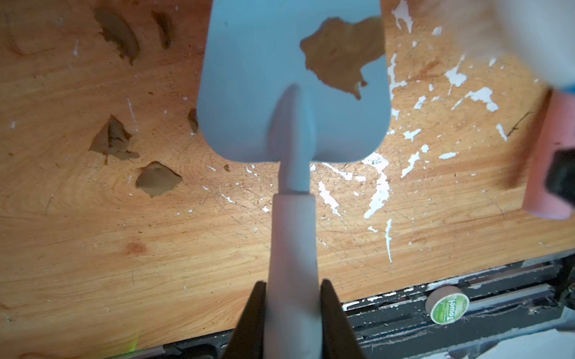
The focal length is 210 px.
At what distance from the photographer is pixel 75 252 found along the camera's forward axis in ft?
0.581

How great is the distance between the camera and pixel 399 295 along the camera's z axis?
0.239 meters

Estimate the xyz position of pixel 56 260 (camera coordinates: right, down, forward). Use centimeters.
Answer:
(-19.0, 6.2, 17.8)

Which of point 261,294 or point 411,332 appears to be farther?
point 411,332

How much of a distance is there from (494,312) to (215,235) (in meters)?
0.345

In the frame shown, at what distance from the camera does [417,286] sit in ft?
0.779

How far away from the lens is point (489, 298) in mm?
255

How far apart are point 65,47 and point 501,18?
11.08 inches

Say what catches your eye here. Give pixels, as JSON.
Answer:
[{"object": "blue trowel", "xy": [278, 71]}]

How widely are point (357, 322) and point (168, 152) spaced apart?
0.259m

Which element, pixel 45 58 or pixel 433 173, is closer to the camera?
pixel 45 58

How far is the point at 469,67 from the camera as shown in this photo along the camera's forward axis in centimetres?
15.1

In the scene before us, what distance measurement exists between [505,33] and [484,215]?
0.147 m

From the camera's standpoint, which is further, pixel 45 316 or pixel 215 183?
pixel 45 316

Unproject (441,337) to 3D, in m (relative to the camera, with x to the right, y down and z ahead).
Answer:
(0.195, 0.187, 0.273)

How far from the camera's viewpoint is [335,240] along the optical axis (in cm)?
19.9

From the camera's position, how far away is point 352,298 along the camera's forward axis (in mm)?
230

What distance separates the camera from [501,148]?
0.586 ft
